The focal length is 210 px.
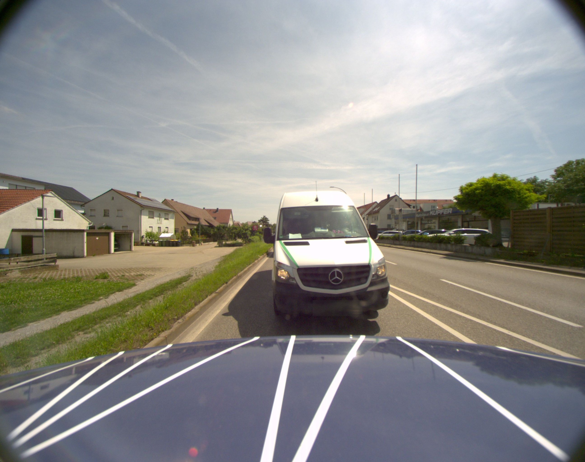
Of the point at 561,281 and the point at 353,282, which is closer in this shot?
the point at 353,282

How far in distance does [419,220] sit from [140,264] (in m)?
38.6

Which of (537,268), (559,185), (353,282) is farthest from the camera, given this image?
(559,185)

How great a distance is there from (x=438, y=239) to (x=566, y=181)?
39692mm

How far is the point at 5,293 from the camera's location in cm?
679

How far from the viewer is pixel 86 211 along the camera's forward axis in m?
33.5

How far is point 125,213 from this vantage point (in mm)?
33759

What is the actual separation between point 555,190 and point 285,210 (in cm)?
5191

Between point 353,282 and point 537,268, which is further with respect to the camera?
point 537,268

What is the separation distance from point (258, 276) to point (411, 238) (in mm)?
15269

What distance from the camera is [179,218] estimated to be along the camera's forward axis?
5006cm

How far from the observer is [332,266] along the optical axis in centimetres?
310

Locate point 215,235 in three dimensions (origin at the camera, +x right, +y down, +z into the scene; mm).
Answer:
(-18980, 638, 49924)

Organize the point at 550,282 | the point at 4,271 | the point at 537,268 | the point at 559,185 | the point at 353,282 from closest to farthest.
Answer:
the point at 353,282
the point at 550,282
the point at 537,268
the point at 4,271
the point at 559,185

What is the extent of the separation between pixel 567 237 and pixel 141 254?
30.6 m

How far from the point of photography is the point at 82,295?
21.6 feet

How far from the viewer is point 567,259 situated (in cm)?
739

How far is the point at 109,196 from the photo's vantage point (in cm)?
3358

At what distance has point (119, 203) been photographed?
33.7m

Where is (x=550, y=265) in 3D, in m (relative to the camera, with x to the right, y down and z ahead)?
(9.45, 1.17, 7.57)

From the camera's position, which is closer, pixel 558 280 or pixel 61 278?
pixel 558 280

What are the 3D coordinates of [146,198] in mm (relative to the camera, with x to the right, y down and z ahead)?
(-29306, -6959, 40837)

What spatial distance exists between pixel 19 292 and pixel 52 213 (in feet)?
70.4
